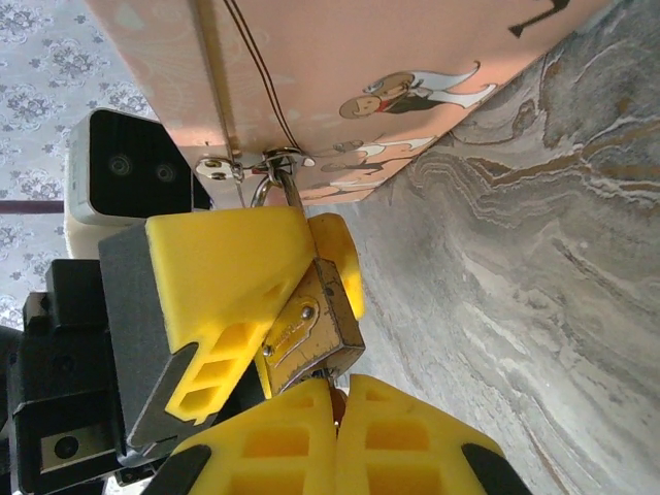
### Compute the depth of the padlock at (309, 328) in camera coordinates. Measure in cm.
Approximately 9.7 centimetres.

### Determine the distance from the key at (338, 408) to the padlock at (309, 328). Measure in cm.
Approximately 2.4 centimetres.

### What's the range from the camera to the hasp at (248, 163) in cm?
Approximately 11.7 centimetres.

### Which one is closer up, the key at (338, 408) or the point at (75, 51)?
The key at (338, 408).

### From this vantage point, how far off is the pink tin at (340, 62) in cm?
Approximately 7.4 centimetres.

